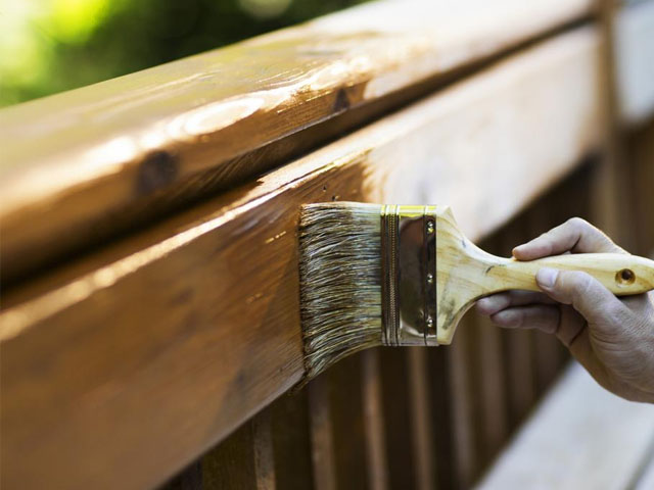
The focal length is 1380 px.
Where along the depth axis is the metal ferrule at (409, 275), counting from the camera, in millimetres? The camera is 757 mm from the metal ferrule at (409, 275).
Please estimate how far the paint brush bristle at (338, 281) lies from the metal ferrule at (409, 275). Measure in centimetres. Best guess: 3.9 cm.
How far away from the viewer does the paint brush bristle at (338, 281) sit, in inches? Close to 29.6 in.
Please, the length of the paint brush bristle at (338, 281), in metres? 0.085 m end to end.
